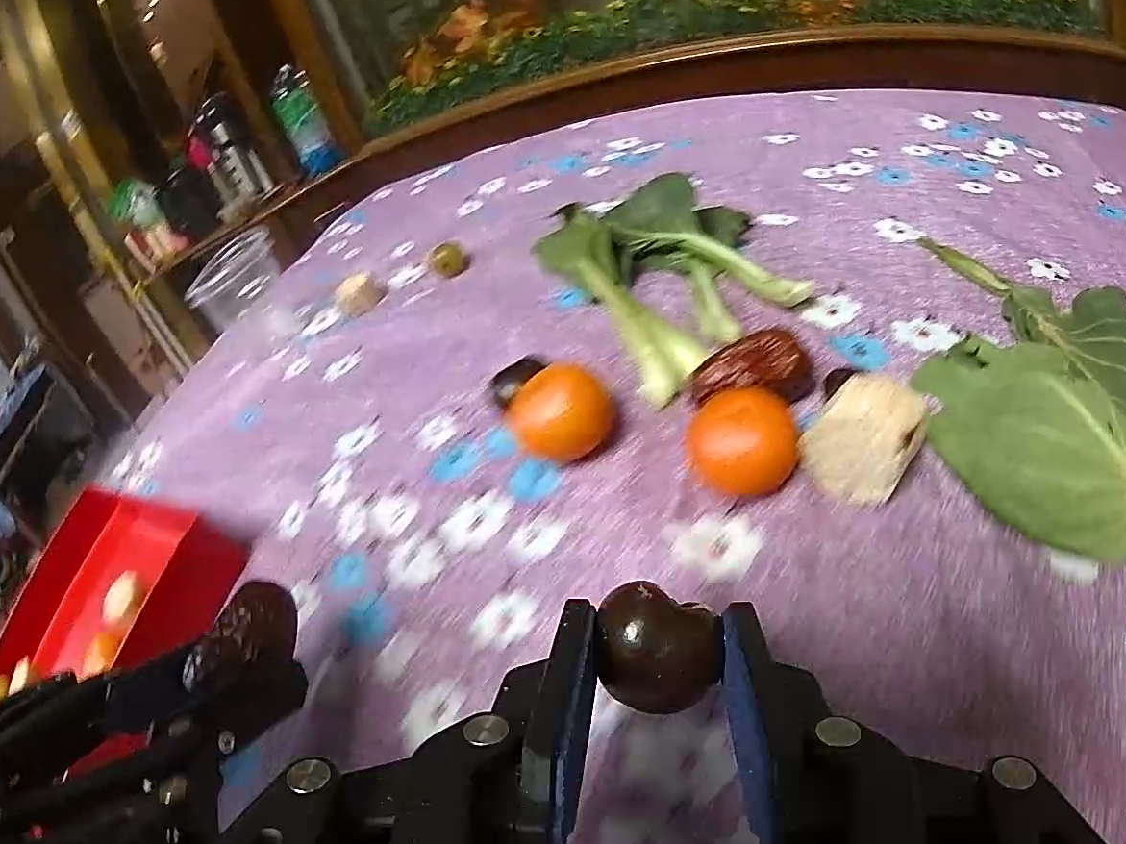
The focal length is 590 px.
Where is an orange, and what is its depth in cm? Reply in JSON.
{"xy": [743, 440], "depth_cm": 16.7}
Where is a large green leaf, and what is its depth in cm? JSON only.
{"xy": [1080, 475], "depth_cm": 14.1}
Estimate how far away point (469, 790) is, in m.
0.063
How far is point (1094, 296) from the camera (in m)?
0.187
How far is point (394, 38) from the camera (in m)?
1.040
